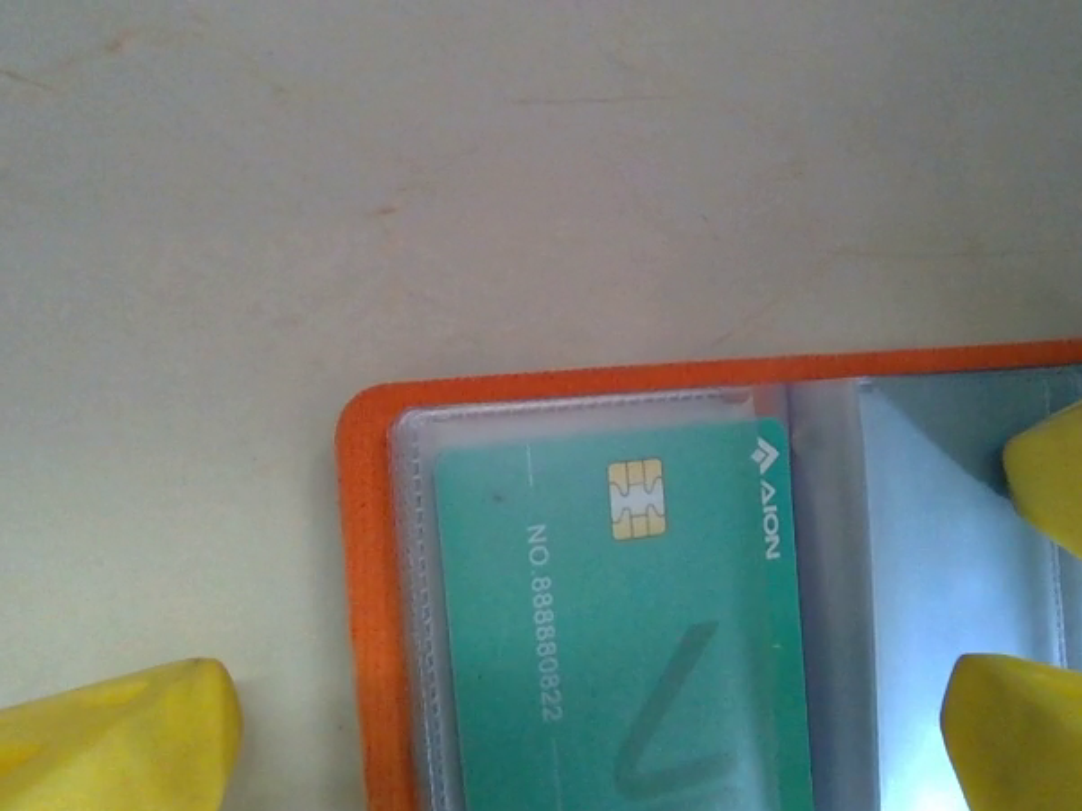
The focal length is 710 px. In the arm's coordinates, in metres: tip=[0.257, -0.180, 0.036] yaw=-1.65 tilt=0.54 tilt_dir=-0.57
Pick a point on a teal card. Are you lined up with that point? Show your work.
Teal card: at (620, 588)
Where the gripper would land: (572, 674)
Error right in the picture: about 0.007 m
Error up in the picture: about 0.012 m
Picture right, in the arm's axes = (cos(yaw), sin(yaw)) = (cos(-1.65), sin(-1.65)) = (-0.079, -0.997)
Picture up, in the arm's axes = (-sin(yaw), cos(yaw)) = (0.997, -0.079)
Move = error right * picture right + error up * picture up = 0.007 * (-0.079, -0.997) + 0.012 * (0.997, -0.079) = (0.011, -0.008) m
New position = tip + move = (0.257, -0.180) + (0.011, -0.008) = (0.268, -0.188) m
Length of the move = sqrt(0.011^2 + (-0.008)^2) = 0.014 m
Lined up (within 0.02 m)? 0.014 < 0.02, so yes
